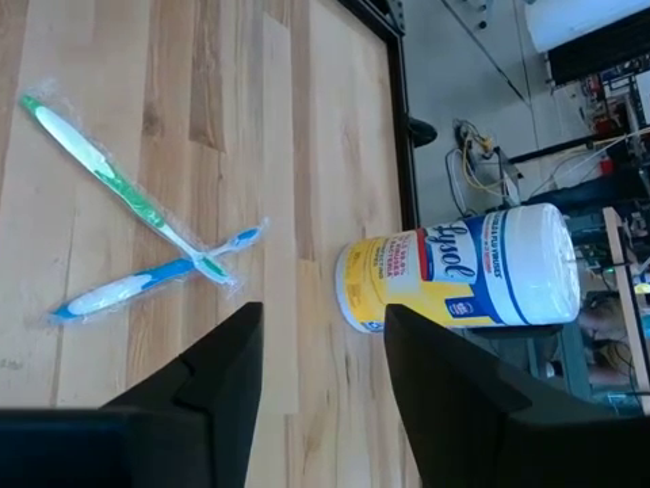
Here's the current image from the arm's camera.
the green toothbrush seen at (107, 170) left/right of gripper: Left
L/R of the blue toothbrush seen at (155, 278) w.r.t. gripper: Left
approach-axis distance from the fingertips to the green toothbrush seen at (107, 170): 209 millimetres
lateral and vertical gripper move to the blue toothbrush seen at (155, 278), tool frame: Left by 104 millimetres and down by 79 millimetres
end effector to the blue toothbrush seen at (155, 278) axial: 195 millimetres
